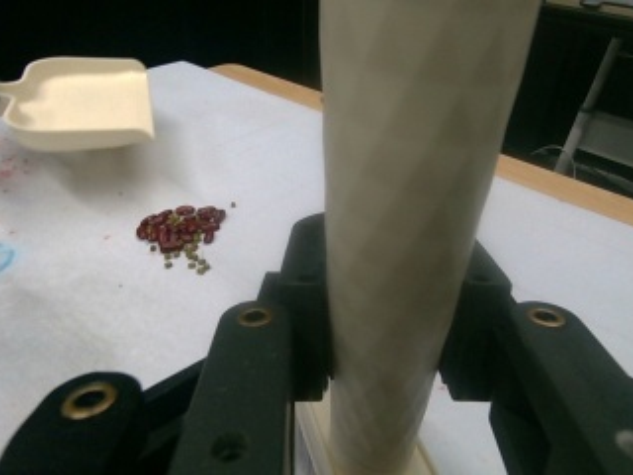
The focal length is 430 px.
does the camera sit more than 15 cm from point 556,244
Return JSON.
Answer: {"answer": true}
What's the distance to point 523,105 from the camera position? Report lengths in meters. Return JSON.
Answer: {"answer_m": 1.627}
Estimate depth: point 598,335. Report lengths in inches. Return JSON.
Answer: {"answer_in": 10.7}
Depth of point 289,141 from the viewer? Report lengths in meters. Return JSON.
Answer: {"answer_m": 0.485}
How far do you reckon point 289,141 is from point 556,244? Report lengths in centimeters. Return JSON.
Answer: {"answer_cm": 29.1}
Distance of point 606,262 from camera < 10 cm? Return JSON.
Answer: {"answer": false}
